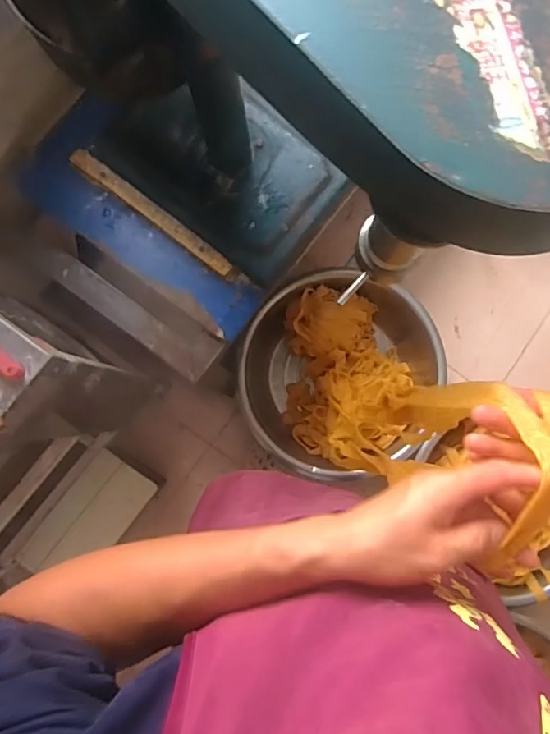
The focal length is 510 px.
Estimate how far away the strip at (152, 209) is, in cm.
91.7
